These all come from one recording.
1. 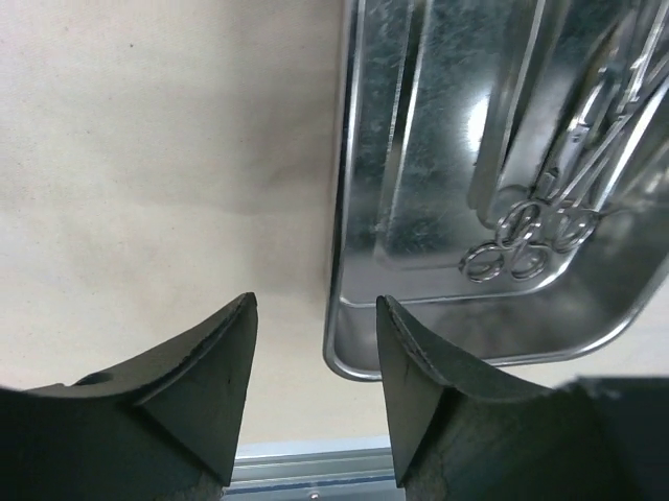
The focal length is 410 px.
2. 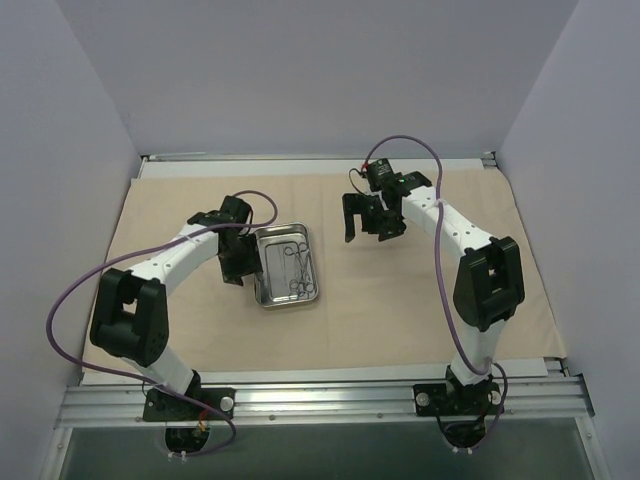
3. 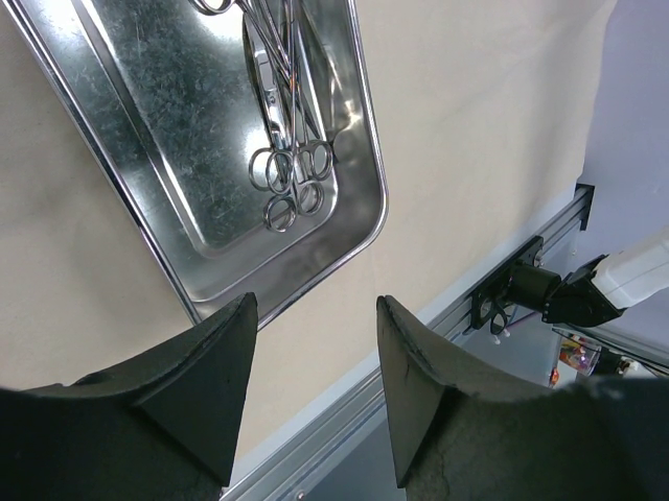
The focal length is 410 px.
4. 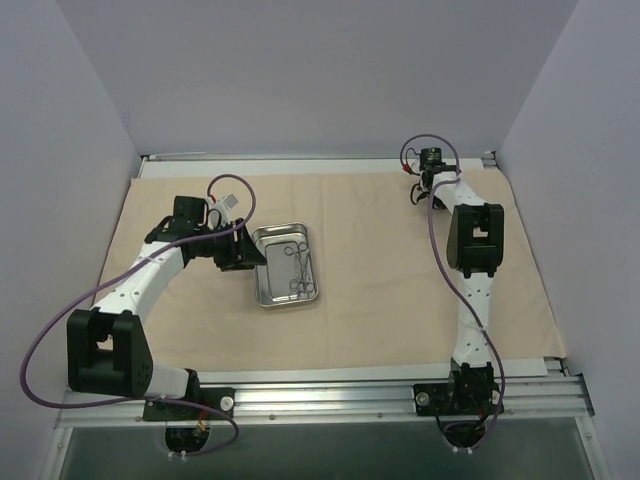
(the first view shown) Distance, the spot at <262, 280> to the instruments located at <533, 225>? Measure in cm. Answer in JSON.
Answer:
{"answer_cm": 14.2}
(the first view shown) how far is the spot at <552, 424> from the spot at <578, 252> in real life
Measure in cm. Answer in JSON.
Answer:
{"answer_cm": 22.7}
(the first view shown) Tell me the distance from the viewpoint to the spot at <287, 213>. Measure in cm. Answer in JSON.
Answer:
{"answer_cm": 18.3}
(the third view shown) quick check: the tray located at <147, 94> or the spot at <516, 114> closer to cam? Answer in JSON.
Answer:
{"answer": "tray located at <147, 94>"}
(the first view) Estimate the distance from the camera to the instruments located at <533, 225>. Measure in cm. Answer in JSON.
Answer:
{"answer_cm": 21.0}
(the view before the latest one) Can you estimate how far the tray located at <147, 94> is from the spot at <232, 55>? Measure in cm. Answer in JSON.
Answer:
{"answer_cm": 5.4}
